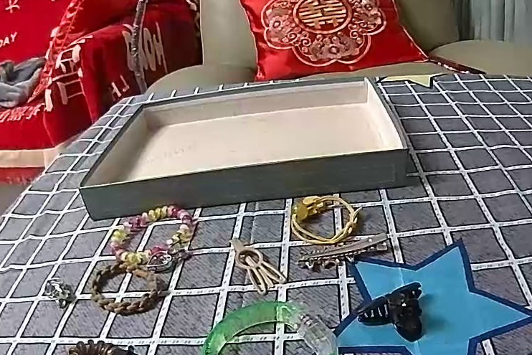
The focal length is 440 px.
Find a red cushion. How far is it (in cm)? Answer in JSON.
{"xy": [335, 21], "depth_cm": 100.5}
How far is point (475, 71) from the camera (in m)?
0.858
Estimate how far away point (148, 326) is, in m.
0.262
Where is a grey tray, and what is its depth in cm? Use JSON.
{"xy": [292, 138], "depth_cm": 46.0}
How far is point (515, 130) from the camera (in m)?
0.461
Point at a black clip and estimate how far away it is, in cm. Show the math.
Location: (399, 307)
Opposite edges: (358, 314), (421, 311)
Apparent size = √((421 - 358)² + (314 - 311)²) = 63 px
Physical size ≈ 3.7 cm
Depth = focal length · physical size / apparent size = 440 · 3.7 / 63 = 25.8 cm
